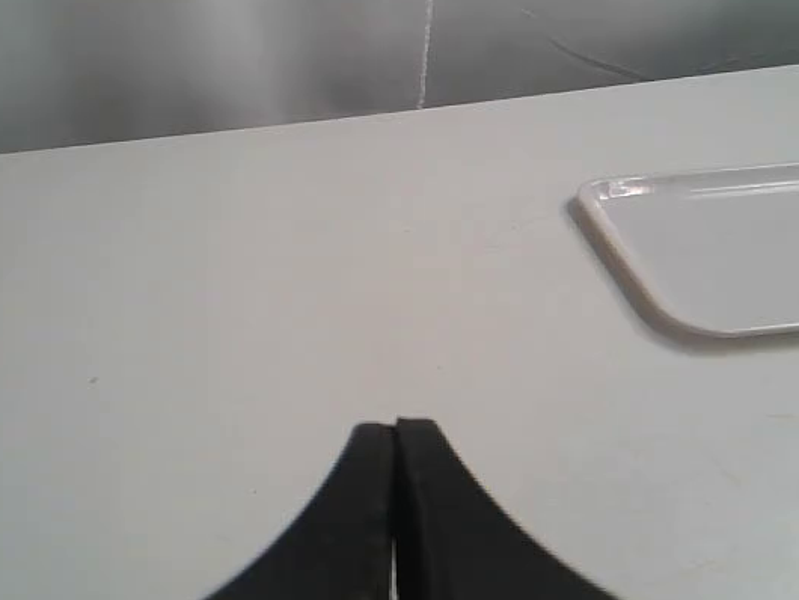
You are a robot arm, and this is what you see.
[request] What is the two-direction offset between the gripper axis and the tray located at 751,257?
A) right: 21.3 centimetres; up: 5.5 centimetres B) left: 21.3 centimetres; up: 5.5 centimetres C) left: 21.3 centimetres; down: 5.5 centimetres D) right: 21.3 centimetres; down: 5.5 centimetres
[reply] D
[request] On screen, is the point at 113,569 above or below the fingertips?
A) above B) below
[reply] B
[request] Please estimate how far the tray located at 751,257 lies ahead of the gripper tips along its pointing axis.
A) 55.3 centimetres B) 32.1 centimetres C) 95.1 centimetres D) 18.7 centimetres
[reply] B
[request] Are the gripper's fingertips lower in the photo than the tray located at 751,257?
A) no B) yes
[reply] B
